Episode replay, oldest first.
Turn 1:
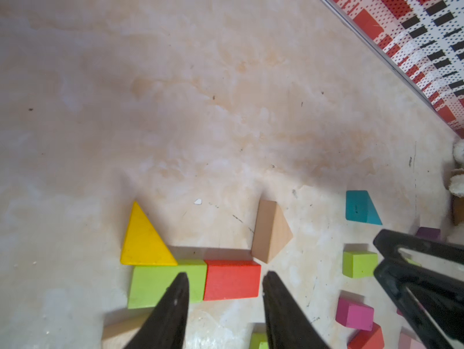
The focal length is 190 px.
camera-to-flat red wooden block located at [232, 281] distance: 0.186m
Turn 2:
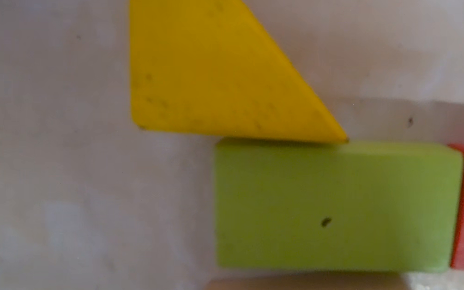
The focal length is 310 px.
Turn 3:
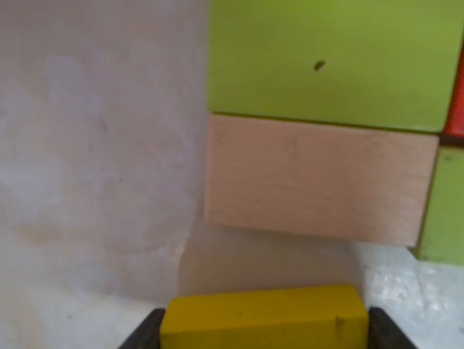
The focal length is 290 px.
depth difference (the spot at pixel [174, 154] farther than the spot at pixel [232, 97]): 0.023m
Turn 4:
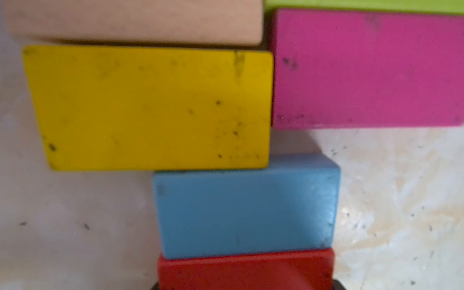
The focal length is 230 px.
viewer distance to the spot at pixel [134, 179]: 0.084m
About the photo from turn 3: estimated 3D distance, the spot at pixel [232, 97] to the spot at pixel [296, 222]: 0.036m
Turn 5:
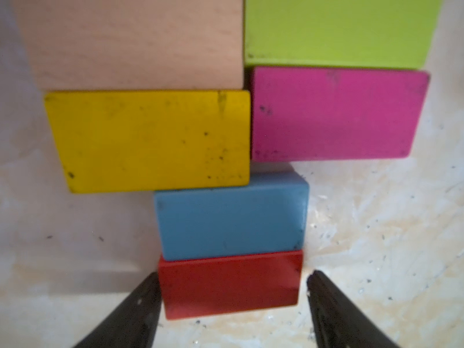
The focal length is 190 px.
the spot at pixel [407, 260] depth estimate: 0.109m
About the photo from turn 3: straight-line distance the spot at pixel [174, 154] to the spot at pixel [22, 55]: 0.054m
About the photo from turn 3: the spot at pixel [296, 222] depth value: 0.080m
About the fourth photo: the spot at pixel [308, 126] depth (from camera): 0.066m
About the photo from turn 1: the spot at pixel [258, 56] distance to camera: 0.236m
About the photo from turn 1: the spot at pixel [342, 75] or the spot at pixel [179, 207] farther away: the spot at pixel [342, 75]
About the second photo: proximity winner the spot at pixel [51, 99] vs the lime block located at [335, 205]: the lime block located at [335, 205]
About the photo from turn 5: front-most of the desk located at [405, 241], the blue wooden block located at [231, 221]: the blue wooden block
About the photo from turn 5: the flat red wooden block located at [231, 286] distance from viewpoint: 0.085m
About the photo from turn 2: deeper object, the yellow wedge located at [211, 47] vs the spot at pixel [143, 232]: the spot at pixel [143, 232]
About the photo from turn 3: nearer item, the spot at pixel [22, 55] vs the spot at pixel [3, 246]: the spot at pixel [22, 55]
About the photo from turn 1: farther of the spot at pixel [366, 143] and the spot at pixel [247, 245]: the spot at pixel [366, 143]
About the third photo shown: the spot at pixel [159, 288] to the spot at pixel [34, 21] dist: 0.089m
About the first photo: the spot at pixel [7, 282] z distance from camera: 0.125m
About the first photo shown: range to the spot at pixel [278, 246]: 0.196m
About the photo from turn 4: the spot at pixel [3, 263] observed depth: 0.090m
